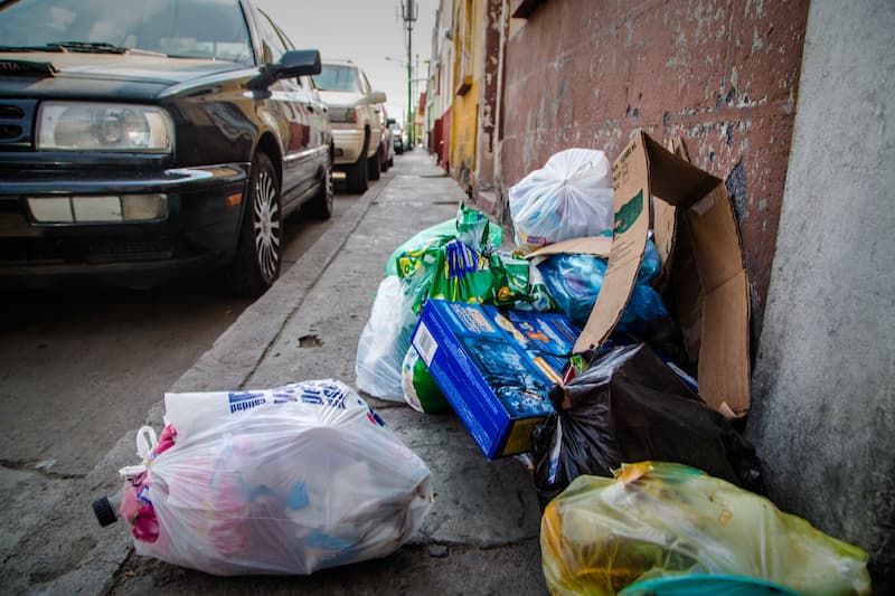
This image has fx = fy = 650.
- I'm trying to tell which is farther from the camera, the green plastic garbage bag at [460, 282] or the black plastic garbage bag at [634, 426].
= green plastic garbage bag
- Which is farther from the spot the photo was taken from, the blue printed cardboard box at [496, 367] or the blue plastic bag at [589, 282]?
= blue plastic bag
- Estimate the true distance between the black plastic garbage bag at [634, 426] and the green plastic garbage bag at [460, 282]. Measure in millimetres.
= 544
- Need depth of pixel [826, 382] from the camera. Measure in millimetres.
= 838
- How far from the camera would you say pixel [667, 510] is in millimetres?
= 740
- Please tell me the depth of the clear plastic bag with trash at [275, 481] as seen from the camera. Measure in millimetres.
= 854
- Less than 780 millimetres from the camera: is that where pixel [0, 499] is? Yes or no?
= No.
